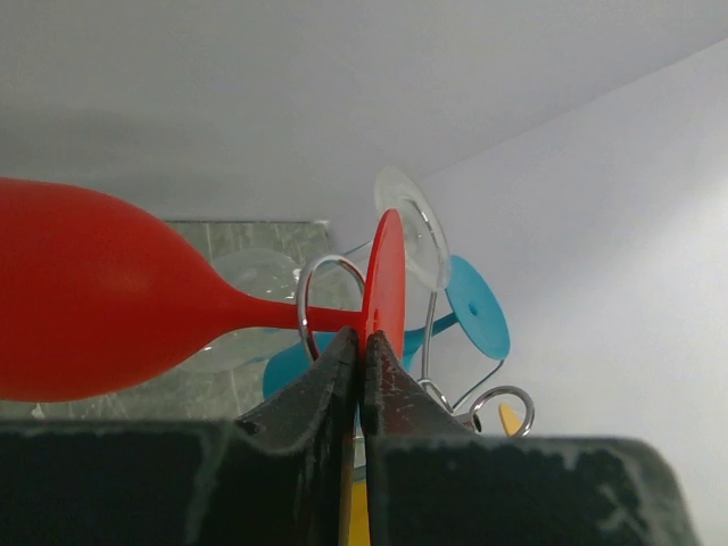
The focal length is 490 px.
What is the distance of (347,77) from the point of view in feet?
1.39

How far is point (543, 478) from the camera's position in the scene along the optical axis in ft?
0.10

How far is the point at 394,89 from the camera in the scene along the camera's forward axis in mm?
479

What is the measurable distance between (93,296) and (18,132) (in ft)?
0.84

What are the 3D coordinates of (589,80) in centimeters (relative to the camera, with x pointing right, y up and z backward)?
(31.4, 26.8, -66.6)

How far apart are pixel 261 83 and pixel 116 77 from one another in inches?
4.13

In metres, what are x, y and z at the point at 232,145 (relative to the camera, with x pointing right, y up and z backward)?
(-0.125, 0.122, -0.474)

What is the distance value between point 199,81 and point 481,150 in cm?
60.5

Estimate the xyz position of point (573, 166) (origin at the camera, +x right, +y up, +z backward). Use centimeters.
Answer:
(35.0, 17.7, -80.3)

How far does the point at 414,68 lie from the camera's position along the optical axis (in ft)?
1.48

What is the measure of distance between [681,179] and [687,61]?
0.576 ft

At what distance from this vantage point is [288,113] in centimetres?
45.0

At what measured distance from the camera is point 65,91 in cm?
31.3

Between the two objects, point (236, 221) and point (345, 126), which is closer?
point (345, 126)

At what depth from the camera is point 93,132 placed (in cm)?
36.6

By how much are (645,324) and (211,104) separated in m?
0.74

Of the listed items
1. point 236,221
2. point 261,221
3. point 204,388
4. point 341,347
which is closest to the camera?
point 341,347

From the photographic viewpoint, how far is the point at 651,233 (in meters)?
0.77

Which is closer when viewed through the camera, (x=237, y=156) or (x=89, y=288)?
(x=89, y=288)

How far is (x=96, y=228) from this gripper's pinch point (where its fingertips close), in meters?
0.09

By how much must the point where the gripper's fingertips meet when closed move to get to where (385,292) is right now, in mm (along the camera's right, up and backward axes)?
(7, 12, -15)

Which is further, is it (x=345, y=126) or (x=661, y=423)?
(x=661, y=423)

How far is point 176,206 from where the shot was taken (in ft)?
1.89

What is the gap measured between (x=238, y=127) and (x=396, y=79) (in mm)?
152

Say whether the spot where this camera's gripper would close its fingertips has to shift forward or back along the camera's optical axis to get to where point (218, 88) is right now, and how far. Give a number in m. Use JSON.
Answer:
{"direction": "forward", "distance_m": 0.219}

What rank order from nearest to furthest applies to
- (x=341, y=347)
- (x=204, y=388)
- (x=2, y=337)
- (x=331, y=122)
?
(x=341, y=347)
(x=2, y=337)
(x=331, y=122)
(x=204, y=388)

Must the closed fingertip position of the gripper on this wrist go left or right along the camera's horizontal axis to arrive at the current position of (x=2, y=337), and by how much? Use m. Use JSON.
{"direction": "left", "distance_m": 0.106}
